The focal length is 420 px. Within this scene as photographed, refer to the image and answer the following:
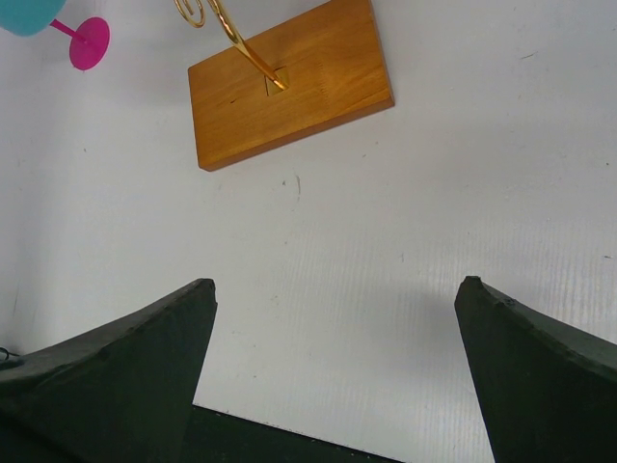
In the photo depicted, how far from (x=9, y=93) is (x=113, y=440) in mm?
748

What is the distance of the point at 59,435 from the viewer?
0.069 m

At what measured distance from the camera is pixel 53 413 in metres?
0.068

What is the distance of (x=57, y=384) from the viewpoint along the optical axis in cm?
6.9

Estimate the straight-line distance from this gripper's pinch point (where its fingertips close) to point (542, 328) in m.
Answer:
0.072

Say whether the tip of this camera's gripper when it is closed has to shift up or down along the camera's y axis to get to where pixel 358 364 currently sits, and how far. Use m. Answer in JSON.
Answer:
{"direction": "down", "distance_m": 0.098}

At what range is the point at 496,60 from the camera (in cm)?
34.7

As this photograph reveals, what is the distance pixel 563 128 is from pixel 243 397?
1.229ft

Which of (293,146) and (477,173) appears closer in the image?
(477,173)

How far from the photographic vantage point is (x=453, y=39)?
0.366m

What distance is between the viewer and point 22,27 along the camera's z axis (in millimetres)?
327

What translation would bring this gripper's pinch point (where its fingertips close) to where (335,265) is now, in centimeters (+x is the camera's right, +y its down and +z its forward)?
(1.5, 1.3, 23.8)

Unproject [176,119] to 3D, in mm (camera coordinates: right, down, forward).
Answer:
(-153, -131, 500)

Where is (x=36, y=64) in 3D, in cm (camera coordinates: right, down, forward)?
(-39.7, -24.5, 63.8)

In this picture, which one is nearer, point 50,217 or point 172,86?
point 172,86

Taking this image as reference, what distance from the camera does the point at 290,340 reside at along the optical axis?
1.302ft

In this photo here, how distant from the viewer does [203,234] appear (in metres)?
0.459

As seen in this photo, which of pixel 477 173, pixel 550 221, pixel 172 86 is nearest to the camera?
pixel 550 221

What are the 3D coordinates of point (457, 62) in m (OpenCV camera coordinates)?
(0.133, -0.151, 0.361)

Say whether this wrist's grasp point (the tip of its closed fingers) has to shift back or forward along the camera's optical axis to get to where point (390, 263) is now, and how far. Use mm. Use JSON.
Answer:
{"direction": "forward", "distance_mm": 215}

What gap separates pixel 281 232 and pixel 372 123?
0.451ft

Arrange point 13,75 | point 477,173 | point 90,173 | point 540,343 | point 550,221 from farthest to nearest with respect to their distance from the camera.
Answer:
point 13,75 > point 90,173 > point 477,173 > point 550,221 > point 540,343

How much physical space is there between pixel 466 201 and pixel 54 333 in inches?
20.29

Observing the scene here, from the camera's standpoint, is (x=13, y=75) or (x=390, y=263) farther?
(x=13, y=75)

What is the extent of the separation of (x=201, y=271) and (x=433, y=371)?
0.258 meters

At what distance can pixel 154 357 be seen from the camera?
0.338 ft

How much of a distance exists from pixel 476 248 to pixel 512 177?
6.4cm
